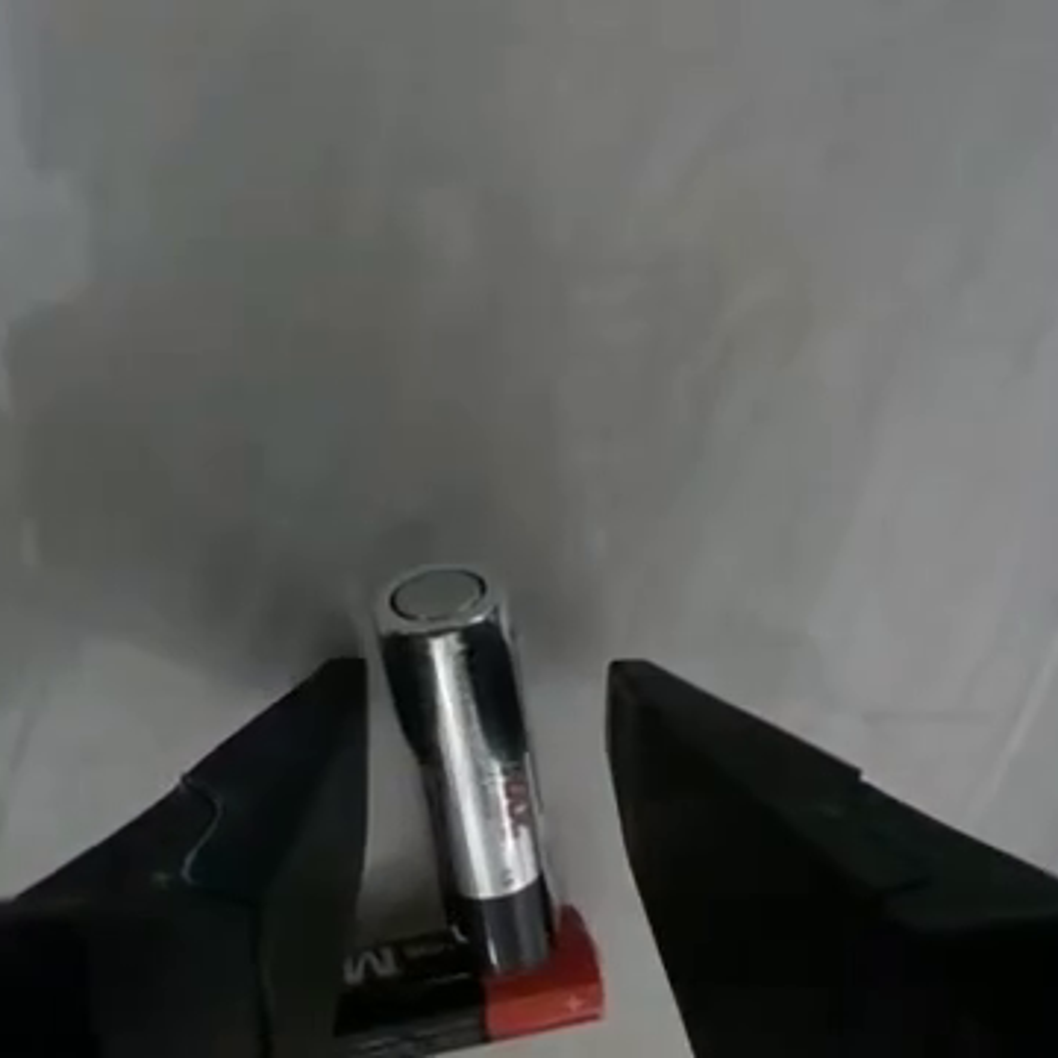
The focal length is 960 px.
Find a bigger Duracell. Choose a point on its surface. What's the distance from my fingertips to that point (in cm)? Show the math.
Where the fingertips would meet: pixel (486, 697), depth: about 10.9 cm
Bigger Duracell: pixel (448, 650), depth: about 9.8 cm
Ahead = object depth - fingertip depth = 9.8 - 10.9 = -1.1 cm
Right of the fingertips: about -0.5 cm
Down from the fingertips: about -0.7 cm
Straight-line distance = sqrt(ahead^2 + right^2 + down^2) = sqrt((-1.1)^2 + (-0.5)^2 + (-0.7)^2) = 1.4 cm
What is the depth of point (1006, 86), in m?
0.10
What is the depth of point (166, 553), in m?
0.10
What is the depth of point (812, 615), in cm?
11.8
